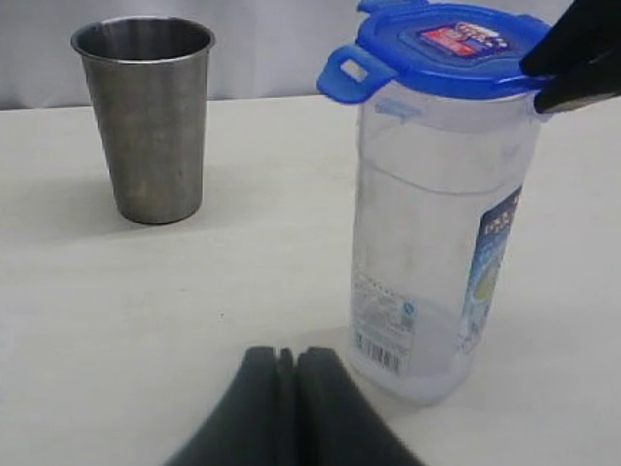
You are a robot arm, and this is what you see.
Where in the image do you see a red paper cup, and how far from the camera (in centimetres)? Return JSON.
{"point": null, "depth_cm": null}
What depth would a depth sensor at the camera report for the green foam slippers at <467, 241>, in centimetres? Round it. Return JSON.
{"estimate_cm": null}
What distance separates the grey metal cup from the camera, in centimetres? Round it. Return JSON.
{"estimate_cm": 45}
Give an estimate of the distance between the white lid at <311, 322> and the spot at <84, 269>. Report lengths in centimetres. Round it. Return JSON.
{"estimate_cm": null}
